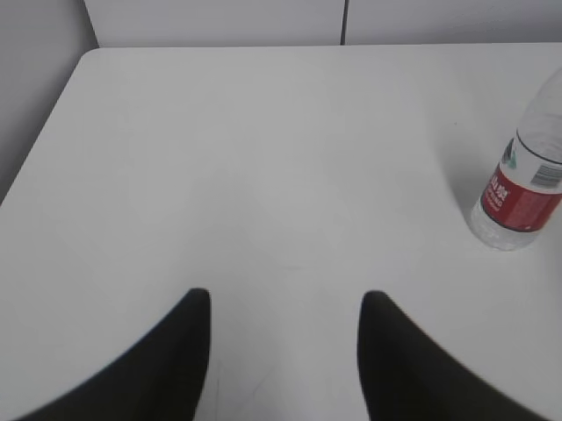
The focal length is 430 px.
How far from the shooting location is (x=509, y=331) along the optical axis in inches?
14.47

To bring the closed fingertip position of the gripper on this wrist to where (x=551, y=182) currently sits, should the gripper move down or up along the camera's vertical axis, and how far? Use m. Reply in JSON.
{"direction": "up", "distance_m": 0.042}

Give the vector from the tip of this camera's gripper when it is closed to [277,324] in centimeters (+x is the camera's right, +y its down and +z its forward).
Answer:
(-0.5, 7.9, 25.3)

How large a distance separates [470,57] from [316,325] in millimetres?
517

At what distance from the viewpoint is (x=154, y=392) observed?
0.072 meters

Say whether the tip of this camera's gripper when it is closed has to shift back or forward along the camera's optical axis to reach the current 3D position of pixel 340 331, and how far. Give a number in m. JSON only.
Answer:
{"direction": "forward", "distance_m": 0.247}

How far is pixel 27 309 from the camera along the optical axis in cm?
38.6

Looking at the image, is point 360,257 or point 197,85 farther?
point 197,85

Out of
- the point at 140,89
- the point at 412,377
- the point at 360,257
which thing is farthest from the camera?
the point at 140,89

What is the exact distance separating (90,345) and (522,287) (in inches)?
15.05

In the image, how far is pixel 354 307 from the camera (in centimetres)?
38.3

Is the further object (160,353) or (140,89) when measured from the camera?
(140,89)

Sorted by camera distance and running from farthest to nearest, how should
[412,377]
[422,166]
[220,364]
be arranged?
1. [422,166]
2. [220,364]
3. [412,377]

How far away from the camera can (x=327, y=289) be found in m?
0.396

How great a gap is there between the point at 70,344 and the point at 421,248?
328 mm

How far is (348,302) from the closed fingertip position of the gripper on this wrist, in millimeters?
280

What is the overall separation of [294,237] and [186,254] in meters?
0.108

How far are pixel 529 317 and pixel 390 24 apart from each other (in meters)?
0.504

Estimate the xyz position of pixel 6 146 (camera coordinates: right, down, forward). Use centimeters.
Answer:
(-34.7, -6.2, 55.1)

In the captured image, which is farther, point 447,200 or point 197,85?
point 197,85

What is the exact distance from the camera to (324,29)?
701 millimetres

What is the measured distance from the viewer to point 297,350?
0.357m

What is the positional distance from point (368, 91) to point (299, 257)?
0.305 m

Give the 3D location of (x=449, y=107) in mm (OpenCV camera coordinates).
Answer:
(227, -120, 586)

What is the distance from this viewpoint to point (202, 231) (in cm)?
44.3

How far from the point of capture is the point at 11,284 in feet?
1.322

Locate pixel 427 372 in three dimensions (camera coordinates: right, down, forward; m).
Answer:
(0.027, 0.032, 0.080)
